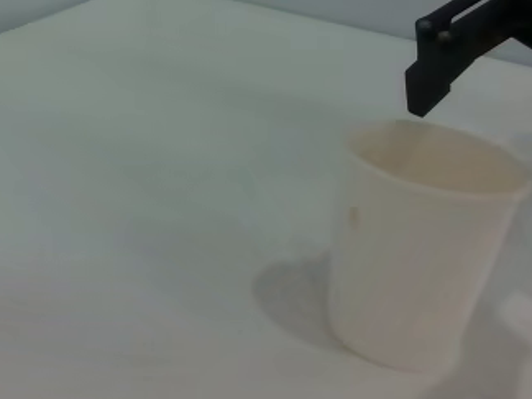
Side to side, the width of the white paper cup at (437, 192) is about 56 millimeters.
At its longest, the white paper cup at (437, 192) measures roughly 99 millimeters.
